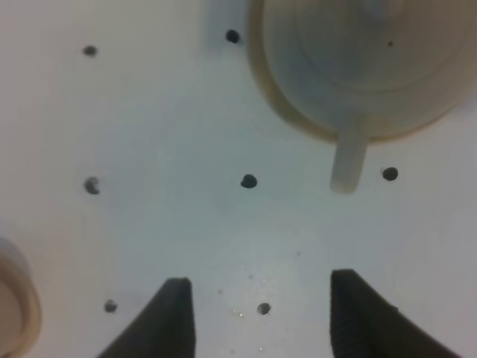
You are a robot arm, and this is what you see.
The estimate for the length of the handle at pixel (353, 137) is 3.0 cm.
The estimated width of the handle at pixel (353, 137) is 1.1 cm.
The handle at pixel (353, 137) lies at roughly 16.4 cm from the camera.
